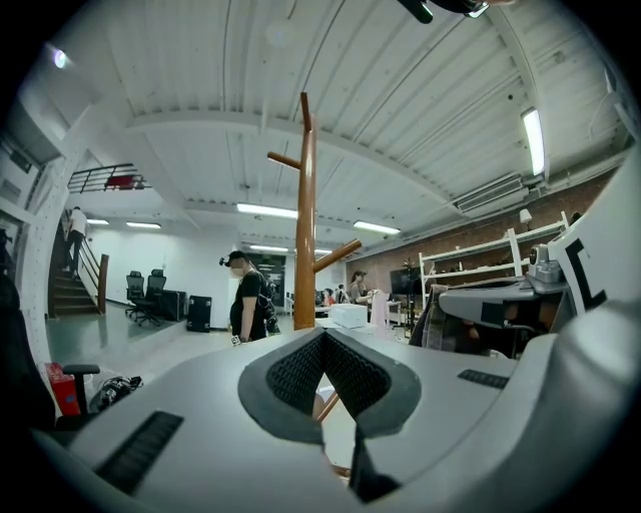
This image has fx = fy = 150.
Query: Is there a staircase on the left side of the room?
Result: Yes, there is
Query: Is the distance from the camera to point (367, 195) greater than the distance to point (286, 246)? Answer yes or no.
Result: No
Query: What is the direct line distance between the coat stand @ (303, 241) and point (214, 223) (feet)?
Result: Roughly 14.8 feet in a straight line.
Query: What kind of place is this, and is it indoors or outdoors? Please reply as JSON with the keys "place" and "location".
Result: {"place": "large open office or workshop", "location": "indoors"}
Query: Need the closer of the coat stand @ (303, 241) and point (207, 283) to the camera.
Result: The nearer one is the coat stand @ (303, 241).
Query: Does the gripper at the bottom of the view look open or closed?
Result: Open, at least partly
